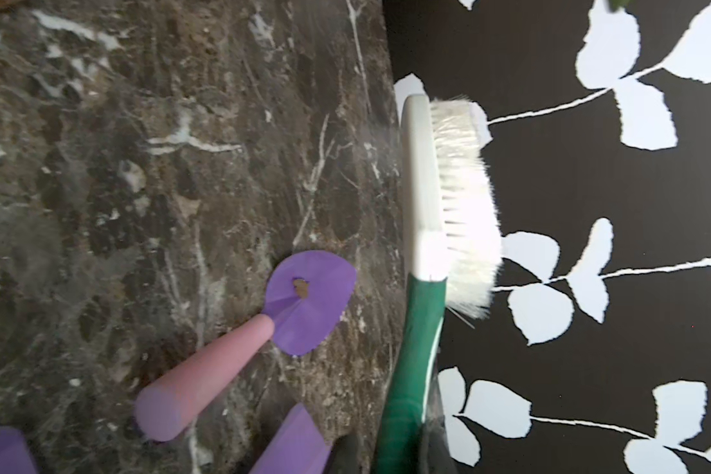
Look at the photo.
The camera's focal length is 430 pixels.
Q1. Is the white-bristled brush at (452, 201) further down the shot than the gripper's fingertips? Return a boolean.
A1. false

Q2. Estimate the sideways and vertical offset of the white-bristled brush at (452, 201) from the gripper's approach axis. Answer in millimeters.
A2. 21 mm right; 30 mm up

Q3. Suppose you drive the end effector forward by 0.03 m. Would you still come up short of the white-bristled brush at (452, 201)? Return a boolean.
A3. true

